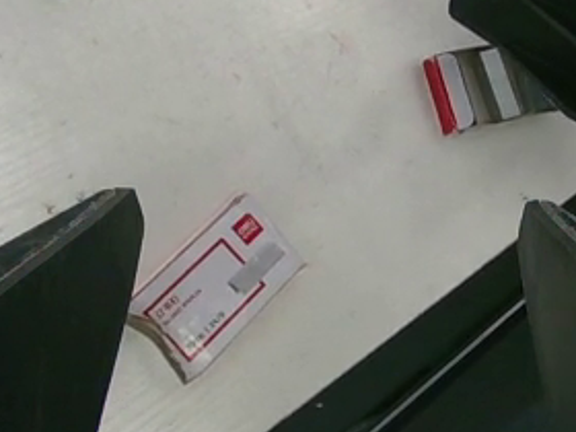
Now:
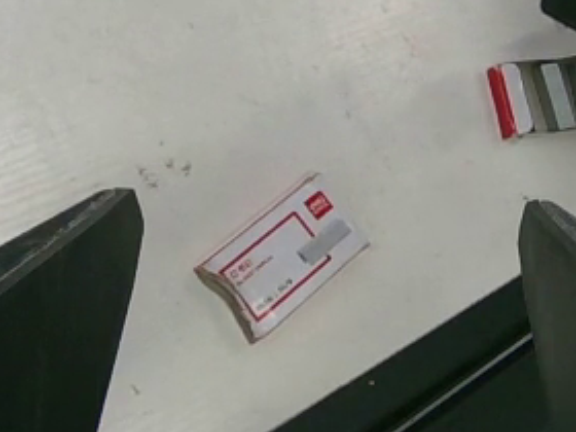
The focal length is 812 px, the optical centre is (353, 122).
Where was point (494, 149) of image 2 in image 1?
[434, 147]
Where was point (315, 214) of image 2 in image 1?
[245, 239]
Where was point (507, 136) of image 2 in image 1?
[447, 132]
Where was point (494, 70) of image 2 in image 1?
[430, 62]
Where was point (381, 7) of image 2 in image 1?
[304, 3]
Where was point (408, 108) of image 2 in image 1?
[340, 111]
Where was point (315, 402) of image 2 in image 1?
out of view
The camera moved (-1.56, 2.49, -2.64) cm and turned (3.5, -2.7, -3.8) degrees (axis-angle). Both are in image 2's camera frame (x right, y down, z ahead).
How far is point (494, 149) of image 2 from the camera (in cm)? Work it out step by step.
In image 1: (434, 147)
Lens distortion: small
Corrected for the turn = (434, 147) rotated by (-3.5, 2.7, 3.8) degrees = (470, 204)
Parallax in y = 204 - 149 = 55 px
Pixels from centre = 204 - 122 = 82 px
Depth = (focal length * move down - pixels from centre * move ahead) / parallax = (812 * 2.49 - 82 * (-2.64)) / 55 = (2021.88 - (-216.48)) / 55 = 2238.36 / 55 = 40.7 cm
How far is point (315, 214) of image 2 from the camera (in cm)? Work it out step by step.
In image 1: (245, 239)
Lens distortion: small
Corrected for the turn = (245, 239) rotated by (-3.5, 2.7, 3.8) degrees = (274, 283)
Parallax in y = 283 - 214 = 69 px
Pixels from centre = 283 - 122 = 161 px
Depth = (focal length * move down - pixels from centre * move ahead) / parallax = (812 * 2.49 - 161 * (-2.64)) / 69 = (2021.88 - (-425.04)) / 69 = 2446.92 / 69 = 35.5 cm
